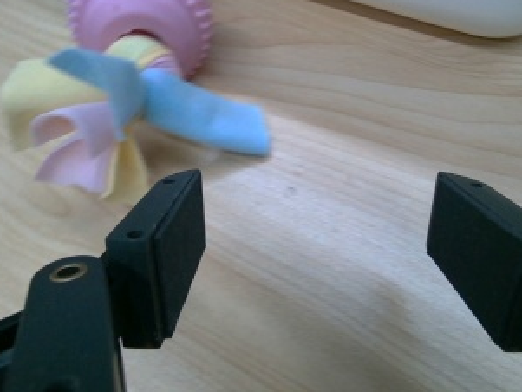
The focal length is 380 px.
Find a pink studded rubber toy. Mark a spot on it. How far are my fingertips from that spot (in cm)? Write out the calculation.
Where the fingertips would meet: at (315, 205), depth ~ 11.2 cm
Pink studded rubber toy: at (118, 6), depth ~ 13.2 cm
Forward = object depth - fingertip depth = 13.2 - 11.2 = 2.0 cm
Right of the fingertips ~ -6.8 cm
Down from the fingertips ~ -6.9 cm
Total distance = sqrt(forward**2 + right**2 + down**2) = sqrt(2.0**2 + (-6.8)**2 + (-6.9)**2) = 9.9 cm
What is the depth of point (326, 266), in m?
0.128
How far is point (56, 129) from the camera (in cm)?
11.9
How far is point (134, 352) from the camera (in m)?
0.119
